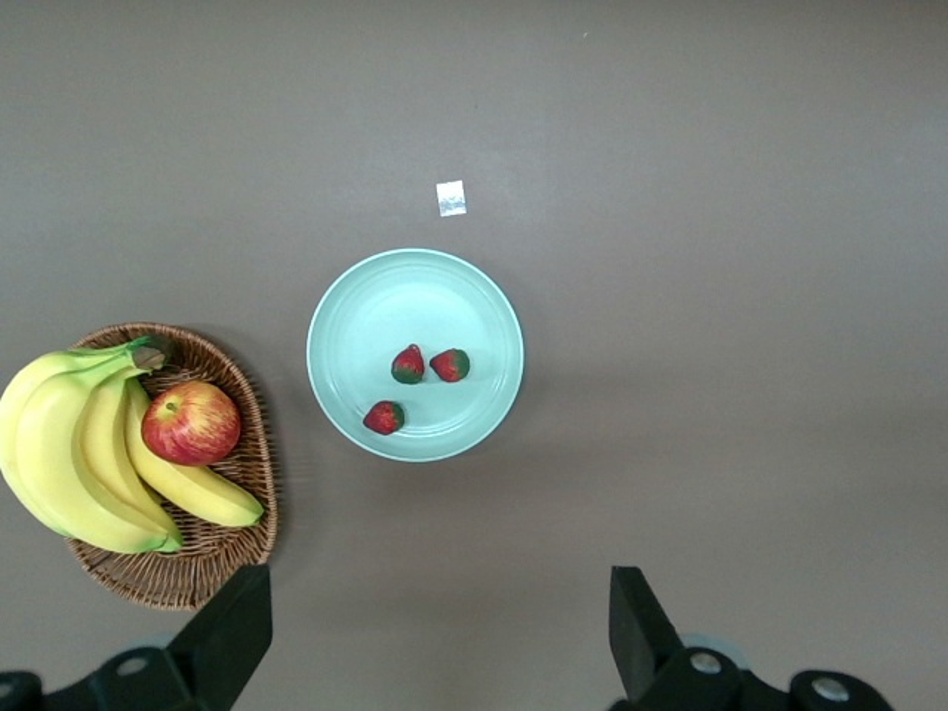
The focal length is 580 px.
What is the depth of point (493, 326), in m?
0.535
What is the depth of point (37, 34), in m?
0.501
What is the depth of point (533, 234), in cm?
53.1
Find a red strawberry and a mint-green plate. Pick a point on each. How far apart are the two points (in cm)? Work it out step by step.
Red strawberry: at (387, 415), depth ≈ 52.7 cm
Mint-green plate: at (403, 296), depth ≈ 53.5 cm
Gap in the image plane ≈ 11.0 cm
Depth gap = 53.5 − 52.7 = 0.8 cm
Distance = √(gap in the image plane² + depth gap²) = √(11.0² + 0.8²) = 11.0 cm
